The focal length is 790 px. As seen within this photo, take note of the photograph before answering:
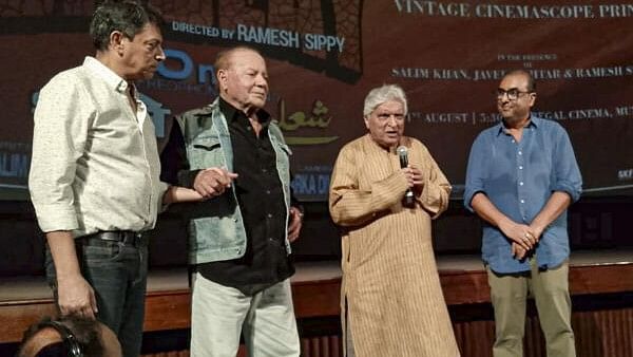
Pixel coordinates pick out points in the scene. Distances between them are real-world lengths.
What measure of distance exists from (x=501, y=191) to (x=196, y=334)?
132cm

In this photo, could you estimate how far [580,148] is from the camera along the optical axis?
4.47m

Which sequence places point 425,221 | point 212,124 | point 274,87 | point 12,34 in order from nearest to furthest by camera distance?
point 212,124 < point 425,221 < point 12,34 < point 274,87

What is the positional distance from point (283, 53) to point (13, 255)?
1570 millimetres

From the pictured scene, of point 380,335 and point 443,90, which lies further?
point 443,90

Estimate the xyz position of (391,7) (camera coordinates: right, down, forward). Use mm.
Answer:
(400, -903, 4211)

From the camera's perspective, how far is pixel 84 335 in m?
1.07

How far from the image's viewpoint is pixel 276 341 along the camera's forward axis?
2.23 metres

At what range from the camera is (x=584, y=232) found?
4617mm

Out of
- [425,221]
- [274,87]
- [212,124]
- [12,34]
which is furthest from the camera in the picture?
[274,87]

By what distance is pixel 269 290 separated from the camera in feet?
7.32

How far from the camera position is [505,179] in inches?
116

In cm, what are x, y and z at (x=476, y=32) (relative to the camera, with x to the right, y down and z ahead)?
(88, -80, 438)

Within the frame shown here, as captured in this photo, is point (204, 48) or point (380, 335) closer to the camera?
point (380, 335)

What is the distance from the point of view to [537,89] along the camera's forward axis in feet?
14.5

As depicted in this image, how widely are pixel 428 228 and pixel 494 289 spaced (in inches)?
16.8

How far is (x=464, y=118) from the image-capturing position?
14.2ft

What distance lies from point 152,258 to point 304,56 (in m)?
1.24

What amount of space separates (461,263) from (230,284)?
6.38 ft

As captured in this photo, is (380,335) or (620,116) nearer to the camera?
(380,335)

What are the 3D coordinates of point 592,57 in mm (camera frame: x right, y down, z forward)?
(1562, -684, 4500)

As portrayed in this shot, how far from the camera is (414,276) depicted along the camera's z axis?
8.59ft

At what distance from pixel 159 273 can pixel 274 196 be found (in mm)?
1580
